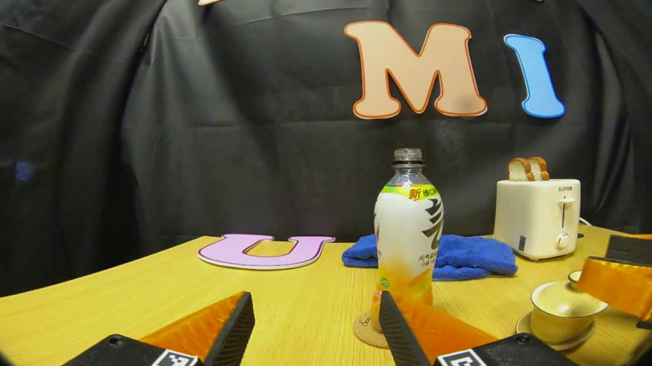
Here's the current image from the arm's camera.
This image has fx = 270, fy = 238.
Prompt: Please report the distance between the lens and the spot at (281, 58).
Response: Around 70.7 cm.

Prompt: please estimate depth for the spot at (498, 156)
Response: Estimated at 64.9 cm.

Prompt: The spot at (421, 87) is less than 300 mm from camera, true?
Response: No.

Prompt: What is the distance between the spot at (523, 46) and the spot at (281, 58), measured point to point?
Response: That's roughly 77.6 cm.

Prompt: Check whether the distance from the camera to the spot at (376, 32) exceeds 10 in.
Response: Yes.

